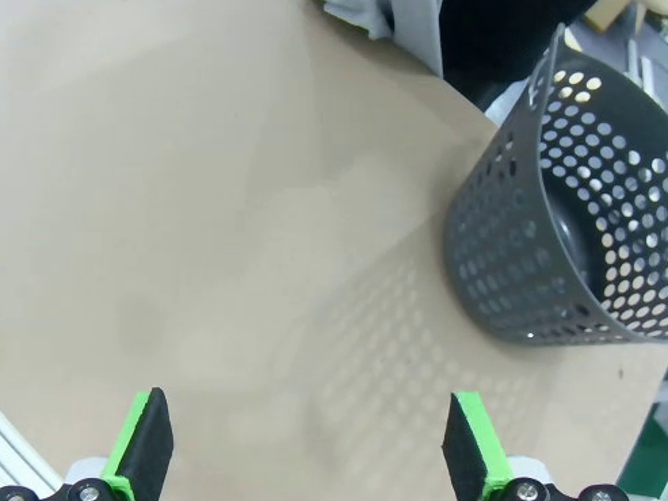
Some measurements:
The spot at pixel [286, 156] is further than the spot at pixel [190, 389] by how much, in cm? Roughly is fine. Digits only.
9
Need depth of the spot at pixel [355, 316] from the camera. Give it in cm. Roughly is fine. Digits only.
46
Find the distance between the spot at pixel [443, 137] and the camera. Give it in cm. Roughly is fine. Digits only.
55
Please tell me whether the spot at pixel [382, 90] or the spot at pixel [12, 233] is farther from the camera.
spot at pixel [382, 90]
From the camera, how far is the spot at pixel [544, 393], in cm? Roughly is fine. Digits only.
48
